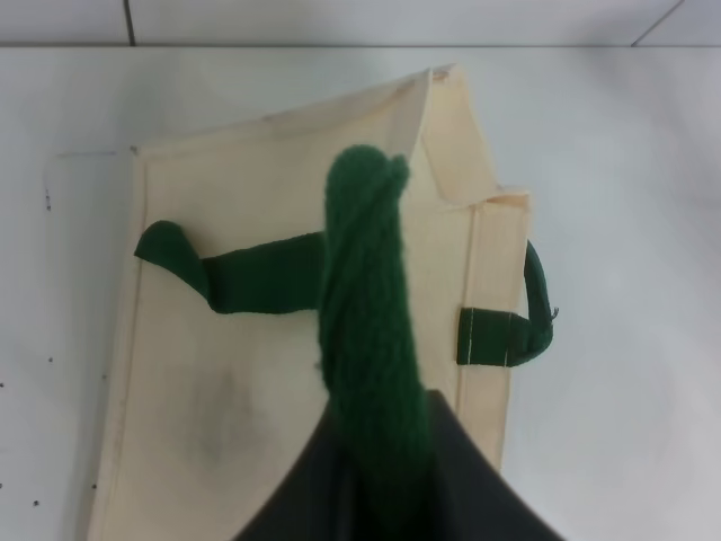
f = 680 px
Tell which is farther away: the bag at (x=272, y=373) or the spot at (x=691, y=94). -> The spot at (x=691, y=94).
Farther one, the spot at (x=188, y=443) or the spot at (x=550, y=291)? -> The spot at (x=550, y=291).
The spot at (x=127, y=298) vs the spot at (x=619, y=308): is the first one farther from the camera? True or false? -> False.
